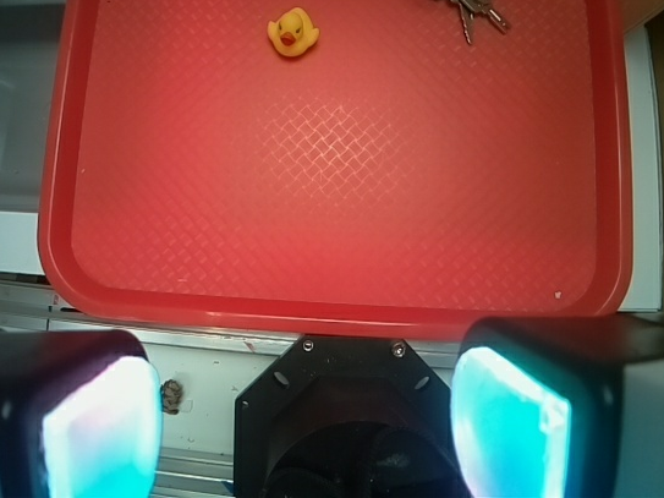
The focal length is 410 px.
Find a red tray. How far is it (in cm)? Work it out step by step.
Position in the image: (323, 307)
Edge pixels: (53, 108), (628, 139)
Size in the image = √((628 - 53)² + (139 - 108)²) = 576 px
Actual size ≈ 40.7 cm
Distance = focal length · actual size / size in the image = 410 · 40.7 / 576 = 29.0 cm
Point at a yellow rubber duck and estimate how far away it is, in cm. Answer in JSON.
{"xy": [292, 34], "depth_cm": 27.4}
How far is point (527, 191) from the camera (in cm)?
27.3
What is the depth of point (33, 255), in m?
0.289
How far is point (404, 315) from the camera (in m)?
0.263
